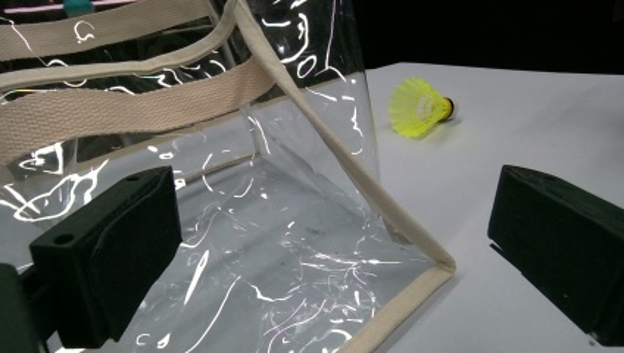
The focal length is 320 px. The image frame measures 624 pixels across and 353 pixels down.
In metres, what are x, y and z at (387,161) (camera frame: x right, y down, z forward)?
(0.075, -0.016, 0.318)

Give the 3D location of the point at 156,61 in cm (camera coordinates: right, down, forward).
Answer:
(-10.1, -7.5, 20.6)

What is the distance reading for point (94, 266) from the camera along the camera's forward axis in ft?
0.197

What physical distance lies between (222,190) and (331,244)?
0.428ft

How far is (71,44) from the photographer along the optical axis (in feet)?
0.855

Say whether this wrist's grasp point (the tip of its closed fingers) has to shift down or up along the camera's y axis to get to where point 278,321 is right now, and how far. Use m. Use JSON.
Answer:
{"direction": "down", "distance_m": 0.071}

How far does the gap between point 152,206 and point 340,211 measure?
18.7 cm

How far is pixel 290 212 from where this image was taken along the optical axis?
10.21 inches

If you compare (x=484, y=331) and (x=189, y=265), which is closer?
(x=484, y=331)

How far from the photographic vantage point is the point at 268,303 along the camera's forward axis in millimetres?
183

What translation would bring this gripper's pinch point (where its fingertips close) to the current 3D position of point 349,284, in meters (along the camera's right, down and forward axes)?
(0.013, 0.056, 0.075)

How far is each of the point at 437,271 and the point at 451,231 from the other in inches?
1.70

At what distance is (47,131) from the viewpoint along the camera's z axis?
13.6 centimetres

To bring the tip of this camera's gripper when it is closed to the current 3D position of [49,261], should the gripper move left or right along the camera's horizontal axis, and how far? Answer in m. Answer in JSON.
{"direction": "left", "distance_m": 0.057}

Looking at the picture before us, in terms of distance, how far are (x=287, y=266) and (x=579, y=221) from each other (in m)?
0.165

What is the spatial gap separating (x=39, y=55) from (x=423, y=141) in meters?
0.355

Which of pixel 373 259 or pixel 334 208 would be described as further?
pixel 334 208

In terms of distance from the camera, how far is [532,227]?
79 millimetres

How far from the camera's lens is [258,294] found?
0.623ft

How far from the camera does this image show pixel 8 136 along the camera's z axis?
132 millimetres

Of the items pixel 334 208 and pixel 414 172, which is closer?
pixel 334 208

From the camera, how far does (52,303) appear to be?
59 mm

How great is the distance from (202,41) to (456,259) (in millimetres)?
211

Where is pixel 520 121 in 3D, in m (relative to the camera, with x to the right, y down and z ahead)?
(0.238, -0.064, 0.363)

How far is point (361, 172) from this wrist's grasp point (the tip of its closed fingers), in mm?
49

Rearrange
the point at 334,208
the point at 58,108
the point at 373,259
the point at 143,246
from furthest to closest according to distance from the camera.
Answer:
the point at 334,208
the point at 373,259
the point at 58,108
the point at 143,246

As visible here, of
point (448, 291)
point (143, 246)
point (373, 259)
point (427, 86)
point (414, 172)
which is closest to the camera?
point (143, 246)
